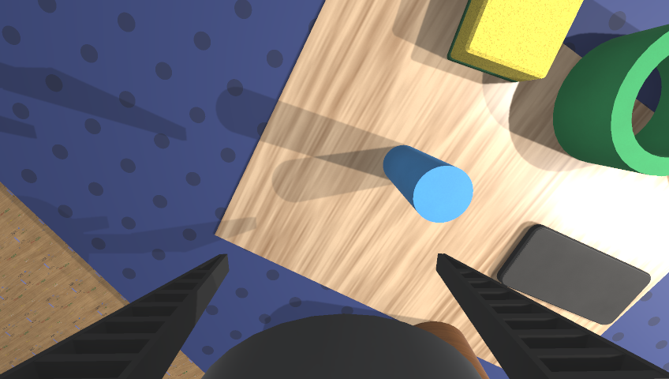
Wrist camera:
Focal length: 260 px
- Distance, the cylinder seen at (428, 183) to the point at (241, 333)? Answer in a sentence.
- Between the cylinder seen at (428, 183) and the point at (241, 333), the distance is 26.8 centimeters.
- Work out how far the cylinder seen at (428, 183) is from the camera's viewpoint. Answer in a sentence.
- From where the picture was taken, the cylinder seen at (428, 183) is about 14.4 centimeters away.
- Tell me if the phone seen at (572, 275) is beyond 46 centimeters from the camera.
- no
- Distance to the point at (652, 272) exceeds distance to the point at (437, 96) by how much? Answer in a sentence.
- Relative to the point at (437, 96), the point at (652, 272) is further back by 5.4 centimeters.
- What depth does the camera see the point at (666, 224) at? Answer in a sentence.
- The range from the camera to the point at (666, 224) is 25.3 centimeters.
- How far does the phone seen at (572, 275) sit from the point at (666, 224)? Answer in a sentence.
- A string stretched from the point at (666, 224) to the phone seen at (572, 275) would measure 10.1 centimeters.
